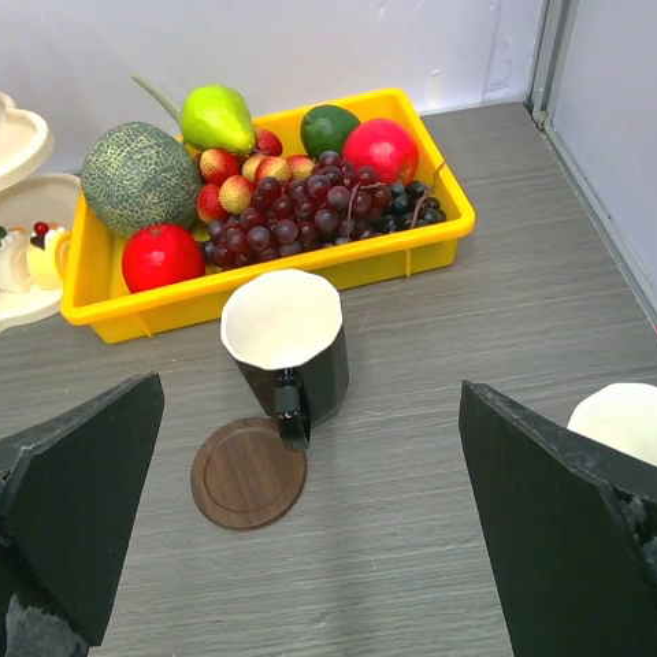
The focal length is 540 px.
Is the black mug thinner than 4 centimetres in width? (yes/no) No
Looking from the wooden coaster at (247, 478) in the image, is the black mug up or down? up
